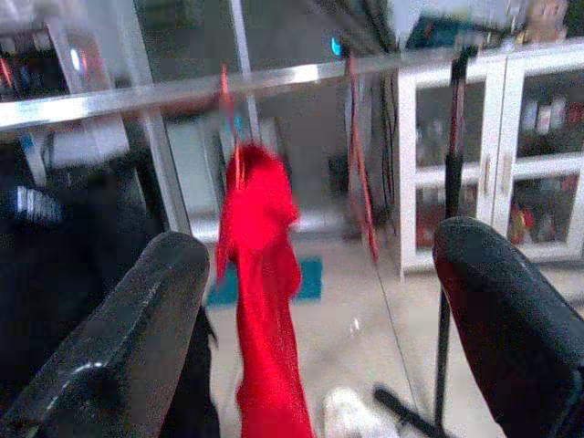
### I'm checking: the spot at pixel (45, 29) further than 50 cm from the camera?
Yes

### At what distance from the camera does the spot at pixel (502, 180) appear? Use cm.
132.9 cm

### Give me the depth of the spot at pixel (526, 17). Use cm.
137.6 cm

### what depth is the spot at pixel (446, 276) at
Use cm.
9.6 cm

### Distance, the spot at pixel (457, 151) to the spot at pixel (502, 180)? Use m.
0.773 m

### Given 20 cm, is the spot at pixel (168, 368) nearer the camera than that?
Yes

